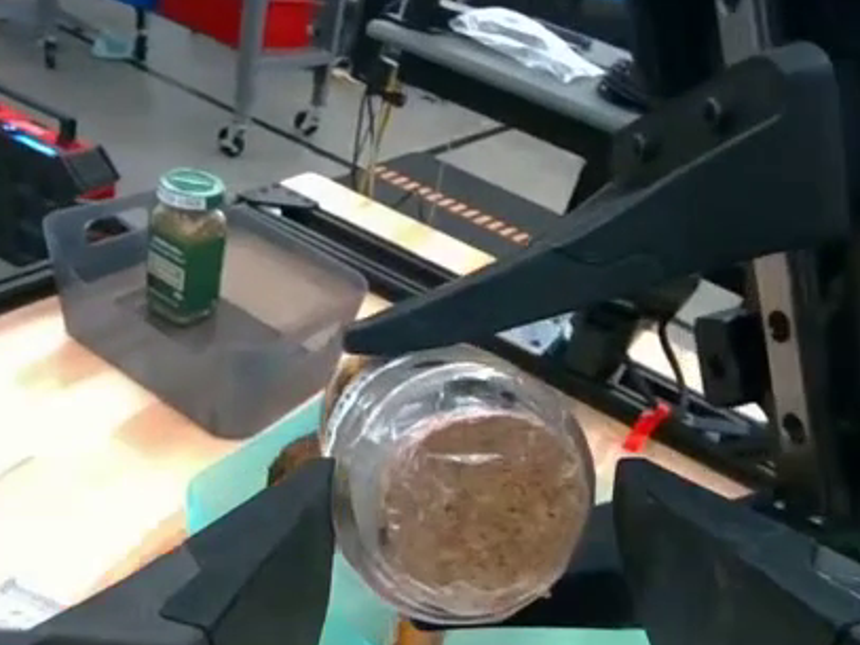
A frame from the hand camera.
Prompt: If this photo were cut into a left photo and a right photo, which one, left or right, would the green-topped jar mostly fit into?
Response: left

Prompt: From the wrist camera's view, if the gripper slides right, is it moving away from or toward the green-topped jar?
Response: away from

